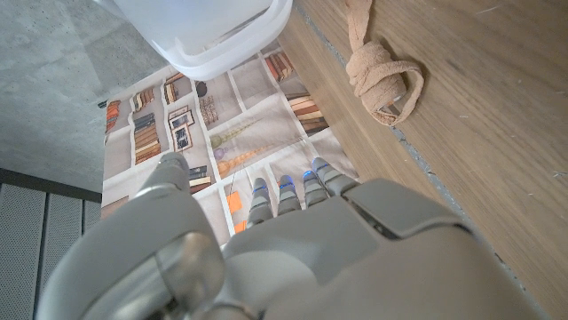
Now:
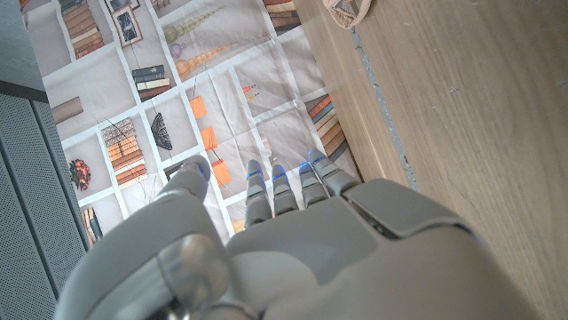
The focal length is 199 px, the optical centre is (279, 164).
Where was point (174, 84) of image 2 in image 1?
[214, 182]
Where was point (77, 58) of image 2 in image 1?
[136, 164]
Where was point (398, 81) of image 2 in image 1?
[463, 168]
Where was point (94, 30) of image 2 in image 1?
[155, 142]
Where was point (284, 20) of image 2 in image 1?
[313, 124]
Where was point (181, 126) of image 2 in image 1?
[216, 221]
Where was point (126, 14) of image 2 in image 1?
[182, 129]
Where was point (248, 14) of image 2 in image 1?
[282, 122]
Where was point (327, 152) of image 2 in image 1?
hidden
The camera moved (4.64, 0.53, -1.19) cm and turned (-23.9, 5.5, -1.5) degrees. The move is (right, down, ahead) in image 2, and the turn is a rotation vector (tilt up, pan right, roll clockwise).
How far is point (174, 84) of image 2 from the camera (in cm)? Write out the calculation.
Match in image 1: (214, 182)
Lens distortion: small, but non-square pixels can throw off triangulation
Depth by eye ≈ 60.2 cm
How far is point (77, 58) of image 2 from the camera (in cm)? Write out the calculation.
Match in image 1: (136, 164)
Lens distortion: small, but non-square pixels can throw off triangulation
Depth by eye ≈ 63.9 cm
